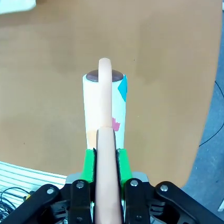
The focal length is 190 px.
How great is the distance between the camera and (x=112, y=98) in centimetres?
18.8

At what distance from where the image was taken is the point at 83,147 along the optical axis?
47.4 cm

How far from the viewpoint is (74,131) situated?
0.464m

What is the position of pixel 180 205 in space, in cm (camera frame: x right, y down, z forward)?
(3.9, 5.3, 9.3)

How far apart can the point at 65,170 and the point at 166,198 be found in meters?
0.445

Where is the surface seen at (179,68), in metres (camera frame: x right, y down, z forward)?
(0.151, -0.099, 0.401)

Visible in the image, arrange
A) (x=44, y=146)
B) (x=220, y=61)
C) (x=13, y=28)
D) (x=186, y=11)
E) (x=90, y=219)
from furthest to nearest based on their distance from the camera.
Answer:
(x=220, y=61) → (x=44, y=146) → (x=13, y=28) → (x=186, y=11) → (x=90, y=219)

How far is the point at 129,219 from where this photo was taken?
0.084m

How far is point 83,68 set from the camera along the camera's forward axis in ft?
1.373

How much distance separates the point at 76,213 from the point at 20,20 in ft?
1.521

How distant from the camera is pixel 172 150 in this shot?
45.7cm

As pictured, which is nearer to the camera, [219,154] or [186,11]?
[186,11]

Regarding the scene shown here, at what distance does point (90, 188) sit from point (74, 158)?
0.383m

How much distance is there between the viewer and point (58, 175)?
59.6cm

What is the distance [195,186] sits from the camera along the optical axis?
1473 millimetres

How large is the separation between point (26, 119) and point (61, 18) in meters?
0.268

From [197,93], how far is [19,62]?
1.435 ft

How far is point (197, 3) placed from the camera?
1.156 feet

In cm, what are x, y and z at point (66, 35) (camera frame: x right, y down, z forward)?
(-10.2, -17.4, 39.9)

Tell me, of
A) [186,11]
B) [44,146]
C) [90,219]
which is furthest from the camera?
[44,146]

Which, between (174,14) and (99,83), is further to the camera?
(174,14)

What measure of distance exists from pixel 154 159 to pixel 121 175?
0.366 meters

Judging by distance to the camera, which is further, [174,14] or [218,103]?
[218,103]
